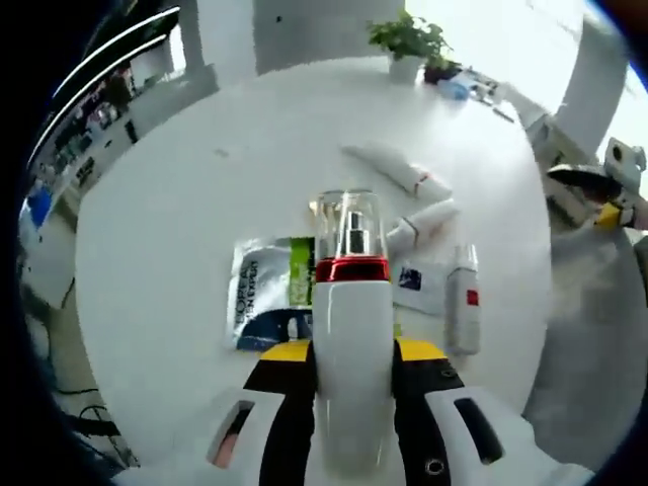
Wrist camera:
### For this image, determine the depth of the white bottle located at [351, 344]. Tell me briefly.
Roughly 88 mm from the viewpoint.

### Give me the range from the camera to the surface at [479, 371]. Tell me briefly.
161 mm, roughly.

### Which is the closer of the two, the surface at [509, 230] or the surface at [466, 261]? Tell me briefly.
Closer: the surface at [466, 261]

### Looking at this photo, would you say the surface at [338, 295] is nearer to the camera than the table located at [162, 233]? Write 1 for yes and 0 for no.
1

### What is the Euclidean distance between the surface at [387, 303] and the white bottle located at [351, 344]? Tell me briefly.
25 mm

### The surface at [420, 160] is how far from the camera? Tell me briefly.
About 327 mm.

